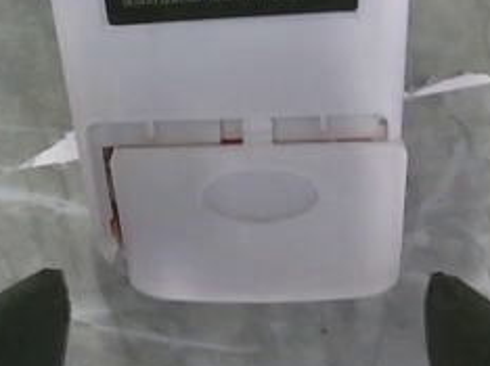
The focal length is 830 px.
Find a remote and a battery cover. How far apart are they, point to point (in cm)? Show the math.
Remote: at (212, 67), depth ≈ 12.6 cm
Battery cover: at (254, 214), depth ≈ 14.0 cm
Gap across the image ≈ 2.4 cm
Depth gap = 14.0 - 12.6 = 1.4 cm
Total distance = √(gap across the image² + depth gap²) = √(2.4² + 1.4²) = 2.8 cm
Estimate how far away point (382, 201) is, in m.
0.14
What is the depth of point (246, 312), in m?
0.18
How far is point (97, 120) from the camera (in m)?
0.13
